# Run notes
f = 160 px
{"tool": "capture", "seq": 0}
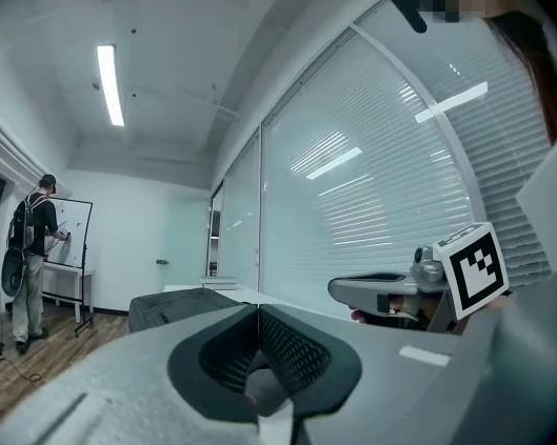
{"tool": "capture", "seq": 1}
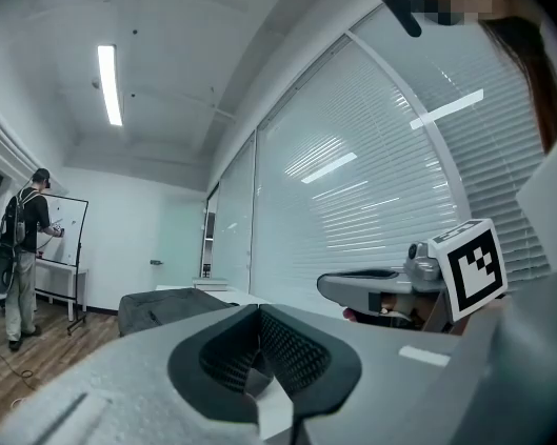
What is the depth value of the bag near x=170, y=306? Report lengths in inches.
16.4

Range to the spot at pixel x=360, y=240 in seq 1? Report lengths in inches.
20.8

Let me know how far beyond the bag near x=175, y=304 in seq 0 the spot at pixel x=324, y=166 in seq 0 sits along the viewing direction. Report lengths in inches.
12.6

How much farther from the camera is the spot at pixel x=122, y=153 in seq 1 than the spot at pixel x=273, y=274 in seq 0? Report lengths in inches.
47.3

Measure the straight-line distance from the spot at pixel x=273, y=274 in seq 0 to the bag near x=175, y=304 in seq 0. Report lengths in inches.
24.3

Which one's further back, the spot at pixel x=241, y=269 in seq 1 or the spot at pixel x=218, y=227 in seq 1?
spot at pixel x=218, y=227 in seq 1

